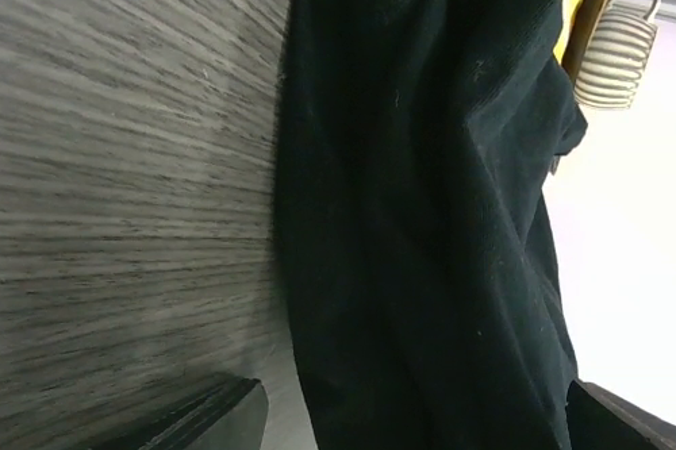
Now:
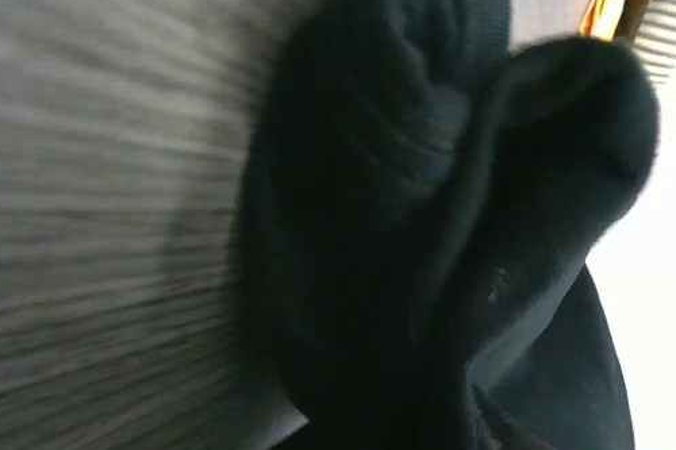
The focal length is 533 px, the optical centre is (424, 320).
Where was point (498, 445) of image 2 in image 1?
on the gripper
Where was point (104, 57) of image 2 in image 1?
[70, 61]
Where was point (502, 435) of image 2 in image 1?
on the gripper
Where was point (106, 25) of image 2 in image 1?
[70, 41]
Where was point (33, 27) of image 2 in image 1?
[25, 41]
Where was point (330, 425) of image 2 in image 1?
on the gripper
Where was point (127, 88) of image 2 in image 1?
[87, 82]
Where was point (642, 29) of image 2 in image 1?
[592, 56]
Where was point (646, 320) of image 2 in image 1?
[625, 331]
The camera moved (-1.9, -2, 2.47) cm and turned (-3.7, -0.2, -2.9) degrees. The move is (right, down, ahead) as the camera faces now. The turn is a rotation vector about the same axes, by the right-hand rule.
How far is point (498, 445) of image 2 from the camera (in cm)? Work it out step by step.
Same point in image 1: it moves with the camera, so can't triangulate
Estimated depth: about 9.3 cm
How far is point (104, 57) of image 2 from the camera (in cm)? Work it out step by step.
Same point in image 1: (70, 61)
Lens distortion: small
Without the rotation = (70, 61) rotated by (3.7, 0.2, 2.9) degrees = (75, -1)
Disparity in y = -1 - 57 = -58 px
Pixels from centre = -1 - 320 = -321 px
Depth = (focal length * move down - pixels from centre * move ahead) / disparity = (533 * (-2) - (-321) * 2.47) / (-58) = (-1066 - (-792.87)) / (-58) = -273.13 / (-58) = 4.7 cm
